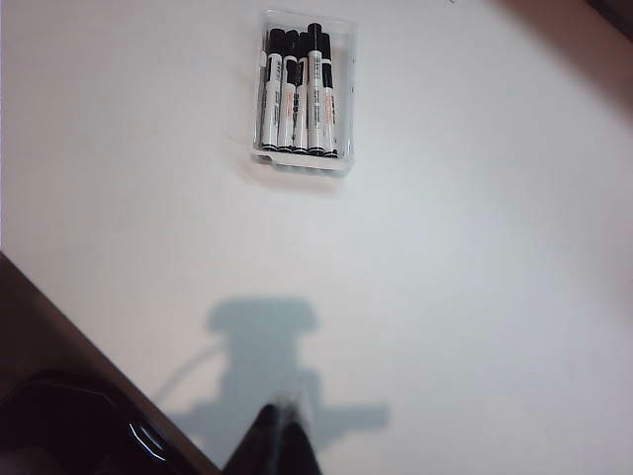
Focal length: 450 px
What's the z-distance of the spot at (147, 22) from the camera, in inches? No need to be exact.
18 in
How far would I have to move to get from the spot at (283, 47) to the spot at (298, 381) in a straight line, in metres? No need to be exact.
0.33 m
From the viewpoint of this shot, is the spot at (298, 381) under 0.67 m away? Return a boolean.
true
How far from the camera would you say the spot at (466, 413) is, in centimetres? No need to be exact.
42 cm
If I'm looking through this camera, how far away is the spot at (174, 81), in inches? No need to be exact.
18 in
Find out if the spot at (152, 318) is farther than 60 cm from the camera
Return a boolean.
false
